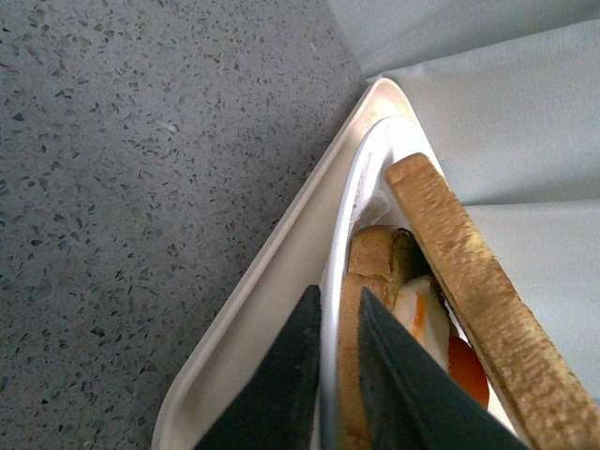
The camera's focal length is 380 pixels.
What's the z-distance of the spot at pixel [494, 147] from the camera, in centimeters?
Around 26.3 centimeters.

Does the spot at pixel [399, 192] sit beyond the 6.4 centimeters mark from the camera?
Yes.

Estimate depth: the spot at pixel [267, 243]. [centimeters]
Around 15.0 centimeters.

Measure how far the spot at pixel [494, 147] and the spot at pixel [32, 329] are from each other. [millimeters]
Around 279 millimeters.

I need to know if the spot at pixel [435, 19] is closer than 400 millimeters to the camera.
Yes.

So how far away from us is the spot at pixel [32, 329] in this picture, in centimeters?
Around 9.3 centimeters.

